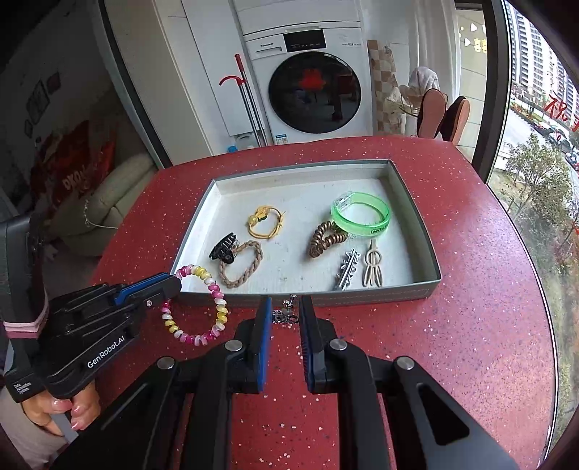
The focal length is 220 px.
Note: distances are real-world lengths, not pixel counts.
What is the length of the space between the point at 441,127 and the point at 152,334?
109.6 cm

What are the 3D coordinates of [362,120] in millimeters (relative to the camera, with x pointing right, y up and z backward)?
(447, 714, -1066)

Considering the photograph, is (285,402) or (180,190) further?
(180,190)

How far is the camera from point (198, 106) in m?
0.865

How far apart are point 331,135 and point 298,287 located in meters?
1.179

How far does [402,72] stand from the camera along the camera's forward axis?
2.658 feet

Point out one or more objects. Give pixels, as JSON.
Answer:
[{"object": "small silver charm", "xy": [286, 313]}, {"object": "red tabletop", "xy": [470, 325]}]

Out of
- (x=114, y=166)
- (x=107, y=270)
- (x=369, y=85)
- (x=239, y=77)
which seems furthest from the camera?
(x=114, y=166)

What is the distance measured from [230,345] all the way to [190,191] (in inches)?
15.89

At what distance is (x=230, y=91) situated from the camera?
993mm

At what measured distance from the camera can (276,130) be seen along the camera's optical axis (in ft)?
3.871

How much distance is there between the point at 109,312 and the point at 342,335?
19.7 centimetres

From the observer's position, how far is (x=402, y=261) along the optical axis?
22.3 centimetres

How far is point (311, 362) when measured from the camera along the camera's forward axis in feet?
0.226

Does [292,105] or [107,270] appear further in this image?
[292,105]

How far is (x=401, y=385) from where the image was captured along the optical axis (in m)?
0.052

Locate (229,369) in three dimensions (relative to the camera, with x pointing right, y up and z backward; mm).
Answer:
(-18, -41, -65)

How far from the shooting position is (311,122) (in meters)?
1.104
